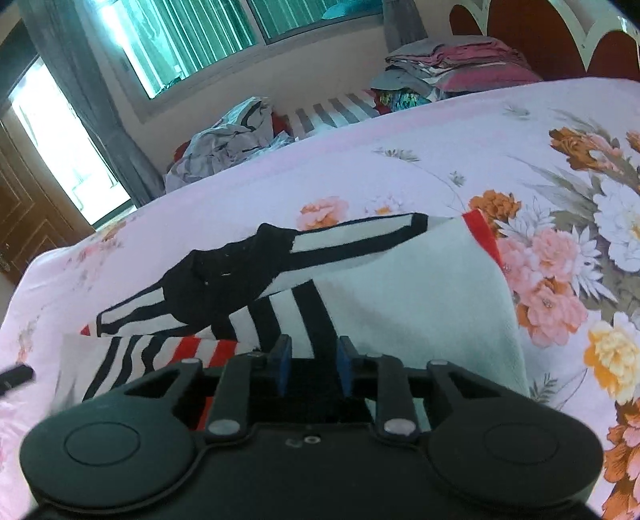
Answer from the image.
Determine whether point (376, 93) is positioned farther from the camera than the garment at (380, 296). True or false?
true
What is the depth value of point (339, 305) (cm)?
Roughly 21 centimetres.
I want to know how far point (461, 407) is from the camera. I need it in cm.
About 6 centimetres from the camera.
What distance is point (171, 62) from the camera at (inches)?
Maybe 56 inches.
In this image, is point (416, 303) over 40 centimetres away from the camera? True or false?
false
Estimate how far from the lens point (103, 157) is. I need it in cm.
It's about 153 centimetres away.
